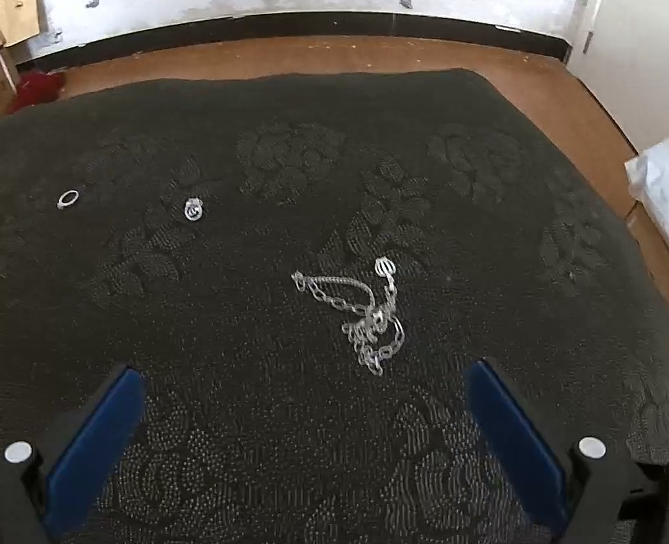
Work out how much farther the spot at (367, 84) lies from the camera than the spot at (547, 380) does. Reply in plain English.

The gap is 0.166 metres.

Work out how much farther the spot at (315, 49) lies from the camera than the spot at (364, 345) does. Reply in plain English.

The gap is 1.061 metres.

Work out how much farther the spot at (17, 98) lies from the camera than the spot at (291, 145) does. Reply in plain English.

The gap is 0.751 metres.

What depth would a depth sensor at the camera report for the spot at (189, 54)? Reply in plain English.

1.290 metres.

